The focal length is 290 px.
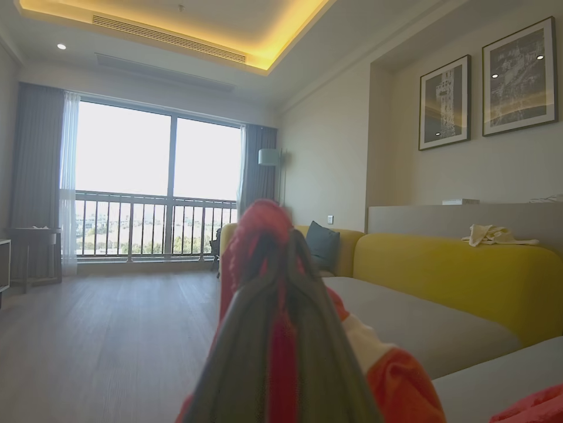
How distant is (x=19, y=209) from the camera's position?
2595mm

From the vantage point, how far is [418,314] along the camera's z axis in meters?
1.14

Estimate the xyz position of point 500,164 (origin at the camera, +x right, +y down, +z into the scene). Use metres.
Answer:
(1.287, -0.274, 1.612)

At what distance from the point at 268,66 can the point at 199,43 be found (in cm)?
68.5

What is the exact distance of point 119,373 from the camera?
4.288ft

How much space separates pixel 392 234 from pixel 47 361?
1934 mm

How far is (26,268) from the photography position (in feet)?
7.93

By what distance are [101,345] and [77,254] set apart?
5.852 ft

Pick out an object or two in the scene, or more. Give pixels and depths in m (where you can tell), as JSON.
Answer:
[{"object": "garment", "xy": [254, 235]}, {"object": "seat", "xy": [562, 365], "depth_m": 0.744}]

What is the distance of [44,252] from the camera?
2.53m

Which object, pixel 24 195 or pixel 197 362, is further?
pixel 24 195

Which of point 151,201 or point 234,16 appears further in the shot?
point 151,201

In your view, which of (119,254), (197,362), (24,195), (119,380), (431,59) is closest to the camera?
(119,380)

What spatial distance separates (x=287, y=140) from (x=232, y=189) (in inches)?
35.83

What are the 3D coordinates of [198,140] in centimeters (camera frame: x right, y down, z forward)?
(-99.6, -85.8, 344.6)

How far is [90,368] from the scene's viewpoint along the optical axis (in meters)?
1.33

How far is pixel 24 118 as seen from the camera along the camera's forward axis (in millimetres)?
2619

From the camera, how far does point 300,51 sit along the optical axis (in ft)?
8.35
